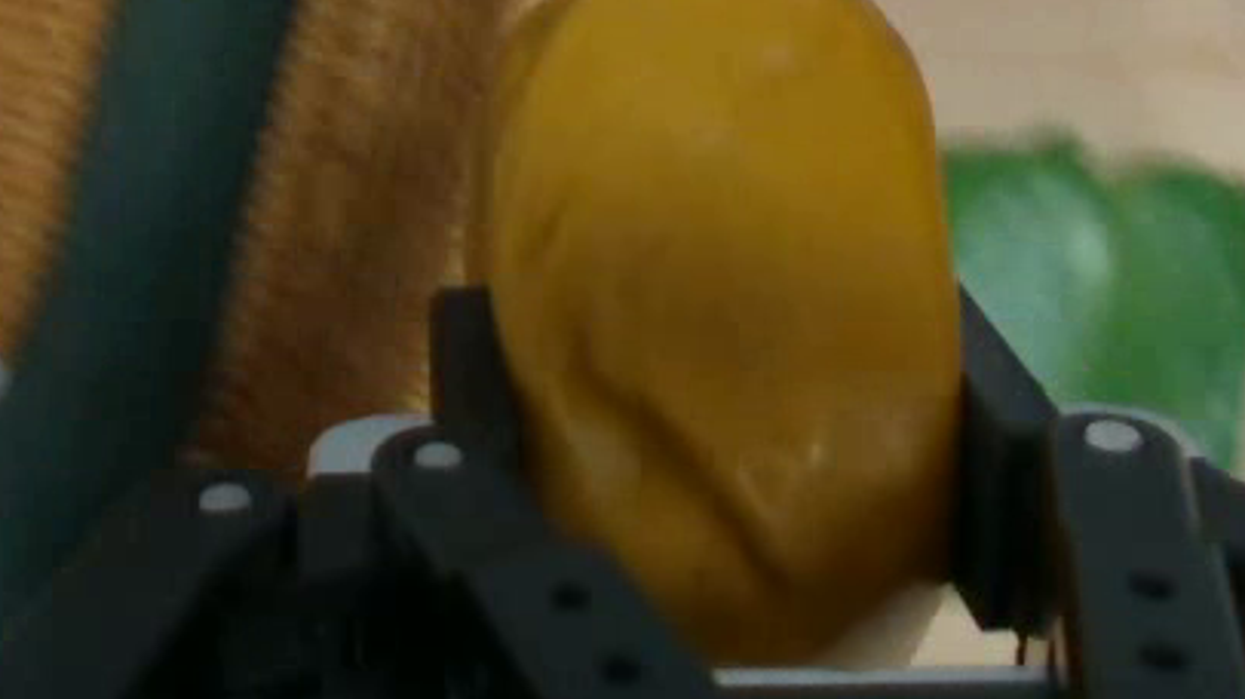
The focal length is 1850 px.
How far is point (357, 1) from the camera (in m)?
0.38
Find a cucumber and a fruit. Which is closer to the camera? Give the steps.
Cucumber: pixel (185, 81), depth ≈ 32.2 cm
Fruit: pixel (722, 286), depth ≈ 16.0 cm
Compare the depths: 16.0 < 32.2
Closer: fruit
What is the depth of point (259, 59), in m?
0.33
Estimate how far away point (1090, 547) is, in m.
0.12
